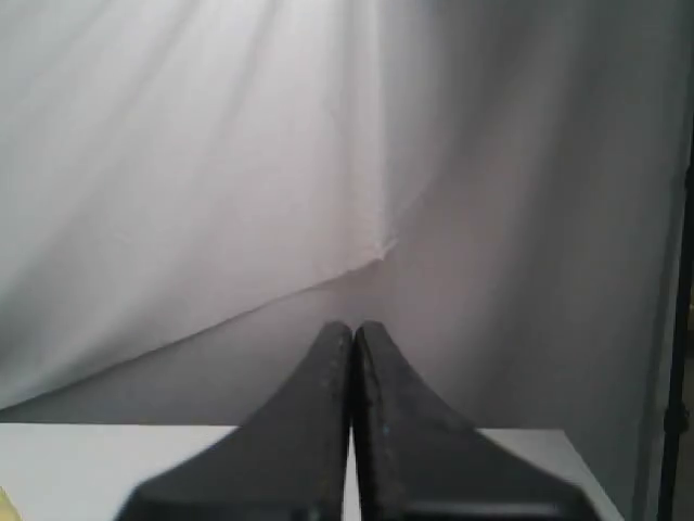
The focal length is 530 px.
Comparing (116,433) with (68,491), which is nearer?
(68,491)

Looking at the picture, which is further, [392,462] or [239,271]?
[239,271]

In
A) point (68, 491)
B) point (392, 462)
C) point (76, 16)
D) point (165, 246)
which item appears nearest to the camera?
point (392, 462)

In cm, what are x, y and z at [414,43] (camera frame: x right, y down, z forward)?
(10.7, -30.3, 83.6)

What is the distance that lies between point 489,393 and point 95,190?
28.87 inches

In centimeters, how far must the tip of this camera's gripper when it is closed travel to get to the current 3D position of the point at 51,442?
73.1

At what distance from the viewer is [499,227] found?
869mm

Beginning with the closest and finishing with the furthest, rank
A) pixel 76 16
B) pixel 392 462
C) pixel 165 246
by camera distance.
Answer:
1. pixel 392 462
2. pixel 76 16
3. pixel 165 246

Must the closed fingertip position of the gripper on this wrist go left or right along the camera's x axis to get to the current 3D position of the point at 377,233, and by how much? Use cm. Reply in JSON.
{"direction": "right", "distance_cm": 5.2}

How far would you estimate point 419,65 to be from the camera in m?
0.842

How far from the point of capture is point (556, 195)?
85.7 centimetres

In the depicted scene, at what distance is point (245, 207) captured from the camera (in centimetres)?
90.0

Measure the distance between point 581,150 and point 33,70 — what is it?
2.792 feet

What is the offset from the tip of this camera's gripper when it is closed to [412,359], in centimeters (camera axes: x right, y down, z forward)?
(11.3, 17.3, 79.5)

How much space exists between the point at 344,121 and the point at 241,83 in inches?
6.89

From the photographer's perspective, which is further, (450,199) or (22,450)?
(450,199)

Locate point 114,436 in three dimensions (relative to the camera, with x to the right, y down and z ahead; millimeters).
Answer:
(-305, 261, 712)

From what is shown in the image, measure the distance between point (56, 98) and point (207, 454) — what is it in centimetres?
90.4

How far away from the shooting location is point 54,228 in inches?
34.86

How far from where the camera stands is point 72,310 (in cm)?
93.8

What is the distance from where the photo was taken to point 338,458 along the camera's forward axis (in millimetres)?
65

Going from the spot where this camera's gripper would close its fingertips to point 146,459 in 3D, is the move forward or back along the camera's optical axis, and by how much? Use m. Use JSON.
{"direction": "forward", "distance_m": 0.543}

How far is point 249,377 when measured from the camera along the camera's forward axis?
95.9 centimetres

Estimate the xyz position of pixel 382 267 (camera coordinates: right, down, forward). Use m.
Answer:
(0.062, 0.049, 0.902)

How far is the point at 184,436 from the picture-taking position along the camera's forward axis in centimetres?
71.4

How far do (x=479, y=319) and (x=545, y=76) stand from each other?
40.0 centimetres

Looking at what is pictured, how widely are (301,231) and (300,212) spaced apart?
1.32 inches
